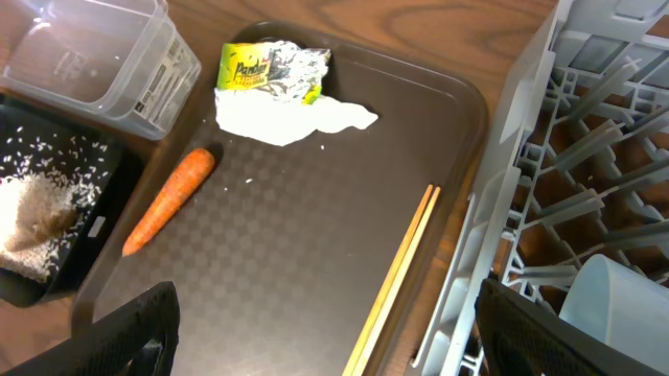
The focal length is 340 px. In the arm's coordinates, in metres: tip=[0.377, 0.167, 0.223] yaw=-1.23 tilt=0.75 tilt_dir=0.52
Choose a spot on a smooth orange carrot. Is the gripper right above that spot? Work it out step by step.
Smooth orange carrot: at (193, 168)
Spot straight below the gripper: (372, 300)
Offset right in the image ≈ -0.176 m
Offset up in the image ≈ 0.126 m
Image right, in the arm's axes = (cos(yaw), sin(yaw)) = (cos(-1.23), sin(-1.23)) = (0.334, -0.942)
Image up, in the arm's axes = (-sin(yaw), cos(yaw)) = (0.942, 0.334)
Move = offset right * image right + offset up * image up = -0.176 * (0.334, -0.942) + 0.126 * (0.942, 0.334) = (0.060, 0.208) m
Target = tip + move = (0.377, 0.167) + (0.060, 0.208) = (0.437, 0.375) m
Distance to move = sqrt(0.060^2 + 0.208^2) = 0.216 m
Lined up (within 0.02 m)? 0.216 >= 0.02, so no
